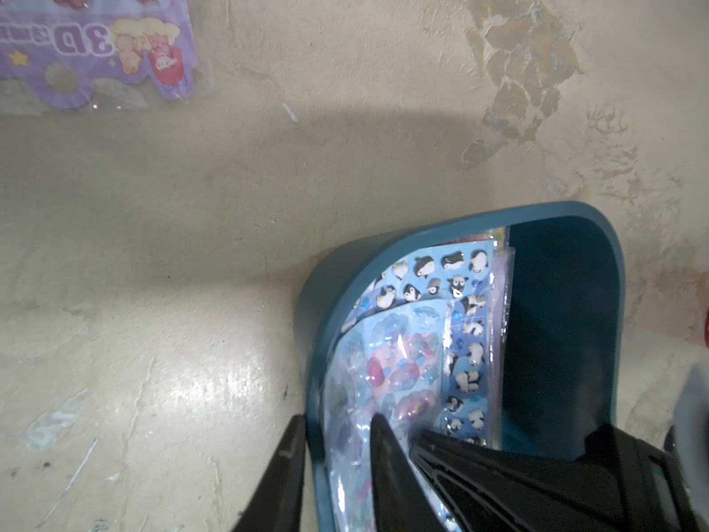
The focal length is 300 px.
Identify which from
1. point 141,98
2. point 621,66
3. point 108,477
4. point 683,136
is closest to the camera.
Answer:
point 141,98

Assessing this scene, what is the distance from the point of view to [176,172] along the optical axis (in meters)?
0.120

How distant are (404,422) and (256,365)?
78 millimetres

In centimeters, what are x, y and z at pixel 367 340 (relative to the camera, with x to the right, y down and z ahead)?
(0.5, 2.9, 12.7)

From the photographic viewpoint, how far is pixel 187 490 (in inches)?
5.74

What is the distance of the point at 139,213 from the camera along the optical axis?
0.384 feet

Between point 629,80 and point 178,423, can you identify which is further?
point 629,80

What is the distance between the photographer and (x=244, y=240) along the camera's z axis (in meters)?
0.136

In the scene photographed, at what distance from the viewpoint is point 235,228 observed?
13.3cm

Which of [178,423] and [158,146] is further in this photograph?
[178,423]

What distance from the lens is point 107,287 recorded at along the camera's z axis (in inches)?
4.60

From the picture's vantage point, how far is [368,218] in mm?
160

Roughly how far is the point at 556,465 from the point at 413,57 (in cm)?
19.6

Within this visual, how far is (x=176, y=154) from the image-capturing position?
0.389 ft

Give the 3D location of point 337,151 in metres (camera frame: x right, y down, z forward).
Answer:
(-0.009, -0.053, 0.147)

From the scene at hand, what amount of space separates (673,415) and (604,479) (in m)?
0.356

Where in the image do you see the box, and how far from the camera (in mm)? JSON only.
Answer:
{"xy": [551, 322], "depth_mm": 183}

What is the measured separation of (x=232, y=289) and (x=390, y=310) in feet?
0.240
